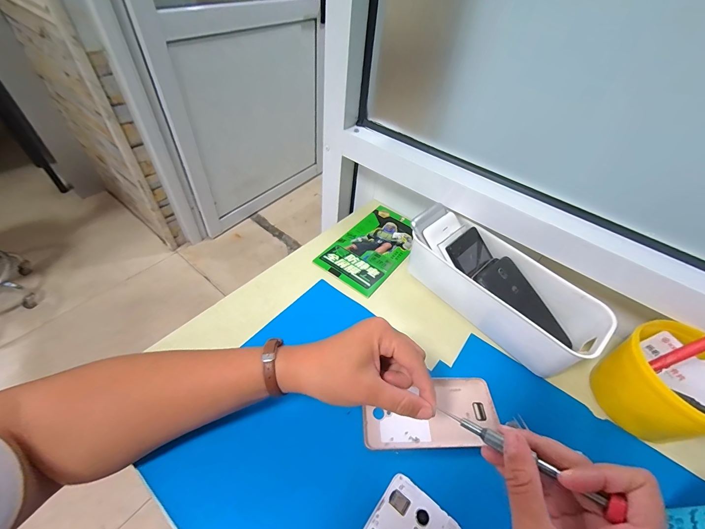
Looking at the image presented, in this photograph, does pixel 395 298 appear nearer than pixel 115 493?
Yes

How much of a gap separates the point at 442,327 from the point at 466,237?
0.420 feet

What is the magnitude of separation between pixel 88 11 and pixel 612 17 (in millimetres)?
1324

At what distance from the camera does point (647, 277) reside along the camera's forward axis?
368 mm

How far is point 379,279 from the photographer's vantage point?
46.0cm

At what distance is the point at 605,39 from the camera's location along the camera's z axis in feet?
1.921

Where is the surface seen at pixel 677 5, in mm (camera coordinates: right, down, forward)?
(563, -448, 528)

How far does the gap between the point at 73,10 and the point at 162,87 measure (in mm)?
262

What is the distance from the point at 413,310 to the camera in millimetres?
435

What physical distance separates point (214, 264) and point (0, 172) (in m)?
1.306

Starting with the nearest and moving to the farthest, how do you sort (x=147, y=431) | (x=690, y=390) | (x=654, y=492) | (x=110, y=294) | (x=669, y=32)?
(x=654, y=492), (x=147, y=431), (x=690, y=390), (x=669, y=32), (x=110, y=294)

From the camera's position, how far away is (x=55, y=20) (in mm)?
908

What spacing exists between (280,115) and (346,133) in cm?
118.2

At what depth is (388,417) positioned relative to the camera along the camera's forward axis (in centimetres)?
32.9

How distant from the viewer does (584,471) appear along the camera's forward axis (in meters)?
0.194

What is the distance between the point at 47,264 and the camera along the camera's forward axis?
136.5cm

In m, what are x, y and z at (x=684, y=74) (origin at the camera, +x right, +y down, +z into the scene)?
(0.610, -0.349, 0.560)

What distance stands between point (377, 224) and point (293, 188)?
4.231 feet

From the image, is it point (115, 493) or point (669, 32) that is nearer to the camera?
point (669, 32)

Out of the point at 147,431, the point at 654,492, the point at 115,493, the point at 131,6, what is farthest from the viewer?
the point at 131,6

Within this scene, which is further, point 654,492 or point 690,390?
point 690,390

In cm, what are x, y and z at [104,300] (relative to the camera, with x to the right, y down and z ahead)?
(-100.5, 14.4, 123.3)

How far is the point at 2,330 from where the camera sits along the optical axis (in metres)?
1.124
